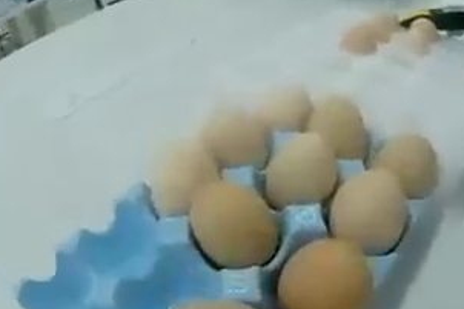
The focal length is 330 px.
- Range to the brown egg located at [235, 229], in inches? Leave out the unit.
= 6.1
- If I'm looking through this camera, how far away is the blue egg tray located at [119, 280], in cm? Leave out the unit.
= 15.2
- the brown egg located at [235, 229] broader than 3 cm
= Yes.
